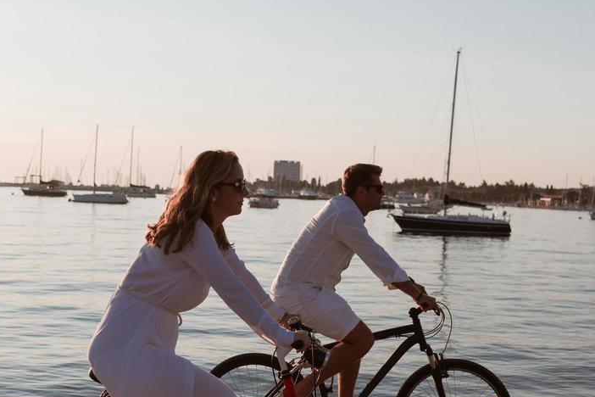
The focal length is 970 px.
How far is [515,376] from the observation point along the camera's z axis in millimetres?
16922

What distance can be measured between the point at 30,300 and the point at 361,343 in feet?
72.3

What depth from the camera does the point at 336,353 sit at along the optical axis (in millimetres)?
5661

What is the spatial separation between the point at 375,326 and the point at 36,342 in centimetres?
912

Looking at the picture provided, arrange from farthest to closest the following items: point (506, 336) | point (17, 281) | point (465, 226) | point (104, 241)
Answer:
point (465, 226) → point (104, 241) → point (17, 281) → point (506, 336)

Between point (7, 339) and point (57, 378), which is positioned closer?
point (57, 378)

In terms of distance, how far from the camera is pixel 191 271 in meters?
3.88

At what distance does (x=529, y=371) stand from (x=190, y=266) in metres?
14.8

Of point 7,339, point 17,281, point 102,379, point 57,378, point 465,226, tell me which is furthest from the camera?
point 465,226

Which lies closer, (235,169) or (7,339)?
(235,169)

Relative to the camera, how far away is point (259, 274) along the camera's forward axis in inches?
1619

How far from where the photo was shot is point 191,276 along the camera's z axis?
3878 mm

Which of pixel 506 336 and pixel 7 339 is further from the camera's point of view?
pixel 506 336

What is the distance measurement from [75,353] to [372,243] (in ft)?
40.6

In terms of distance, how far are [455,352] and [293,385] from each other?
16171mm

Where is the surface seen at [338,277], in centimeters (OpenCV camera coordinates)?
(26, 51, 623)

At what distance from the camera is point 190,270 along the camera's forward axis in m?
3.88

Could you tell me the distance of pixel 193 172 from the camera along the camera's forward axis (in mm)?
3894

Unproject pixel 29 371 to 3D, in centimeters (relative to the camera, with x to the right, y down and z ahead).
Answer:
(-423, 272, 1519)

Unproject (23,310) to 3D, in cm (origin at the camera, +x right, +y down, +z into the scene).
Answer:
(-673, 276, 2373)

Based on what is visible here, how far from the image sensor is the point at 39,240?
6035 centimetres

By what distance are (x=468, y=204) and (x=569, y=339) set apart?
56873mm

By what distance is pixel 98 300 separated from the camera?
27.1 meters
